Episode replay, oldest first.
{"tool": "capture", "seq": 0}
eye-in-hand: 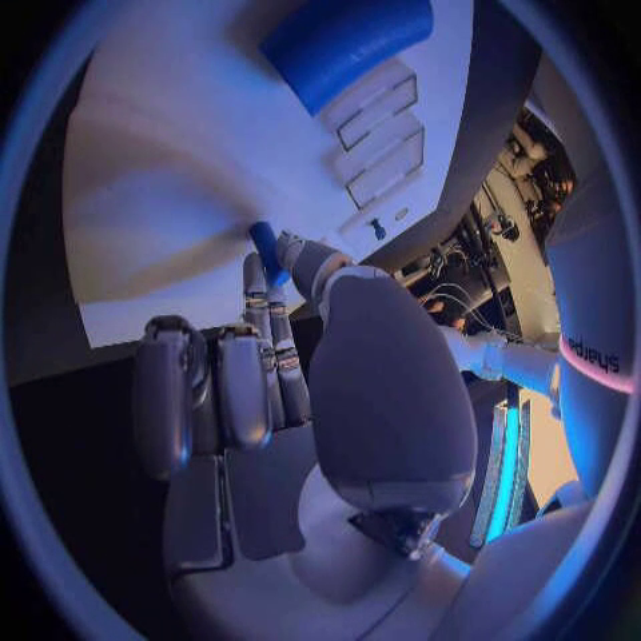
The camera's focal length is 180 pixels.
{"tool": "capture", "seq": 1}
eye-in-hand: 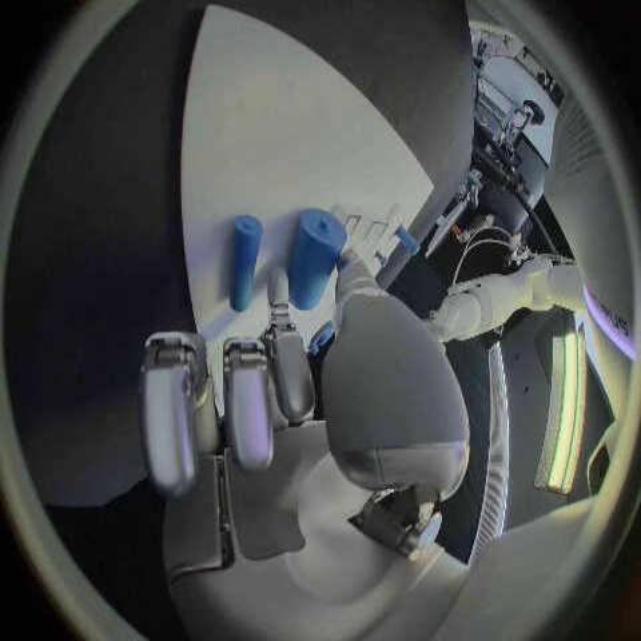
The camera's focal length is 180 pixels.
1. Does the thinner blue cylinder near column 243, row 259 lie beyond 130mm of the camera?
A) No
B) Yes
A) No
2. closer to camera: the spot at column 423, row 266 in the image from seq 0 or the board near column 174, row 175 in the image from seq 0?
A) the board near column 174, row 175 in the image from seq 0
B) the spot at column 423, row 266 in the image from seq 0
A) the board near column 174, row 175 in the image from seq 0
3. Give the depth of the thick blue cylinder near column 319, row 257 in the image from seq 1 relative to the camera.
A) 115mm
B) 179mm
A) 115mm
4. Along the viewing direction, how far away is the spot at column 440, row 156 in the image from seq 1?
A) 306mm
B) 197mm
B) 197mm
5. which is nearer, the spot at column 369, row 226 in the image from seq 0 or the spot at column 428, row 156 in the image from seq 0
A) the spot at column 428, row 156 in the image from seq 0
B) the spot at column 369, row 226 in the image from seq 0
A) the spot at column 428, row 156 in the image from seq 0
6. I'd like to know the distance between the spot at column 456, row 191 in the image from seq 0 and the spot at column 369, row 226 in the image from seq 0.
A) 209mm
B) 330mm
A) 209mm
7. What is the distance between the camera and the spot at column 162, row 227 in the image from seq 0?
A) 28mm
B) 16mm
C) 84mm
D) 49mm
C) 84mm
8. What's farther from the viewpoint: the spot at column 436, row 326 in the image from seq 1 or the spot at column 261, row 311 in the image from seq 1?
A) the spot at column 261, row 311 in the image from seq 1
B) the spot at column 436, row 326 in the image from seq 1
B) the spot at column 436, row 326 in the image from seq 1
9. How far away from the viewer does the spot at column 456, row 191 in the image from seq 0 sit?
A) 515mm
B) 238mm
B) 238mm
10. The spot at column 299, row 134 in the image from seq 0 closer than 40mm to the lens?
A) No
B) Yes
A) No
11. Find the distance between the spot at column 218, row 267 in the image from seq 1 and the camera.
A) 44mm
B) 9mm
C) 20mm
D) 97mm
D) 97mm
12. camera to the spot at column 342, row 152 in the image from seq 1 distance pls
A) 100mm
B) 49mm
A) 100mm
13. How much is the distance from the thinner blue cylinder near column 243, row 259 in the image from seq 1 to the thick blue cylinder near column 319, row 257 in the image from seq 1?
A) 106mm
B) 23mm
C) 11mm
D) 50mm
D) 50mm
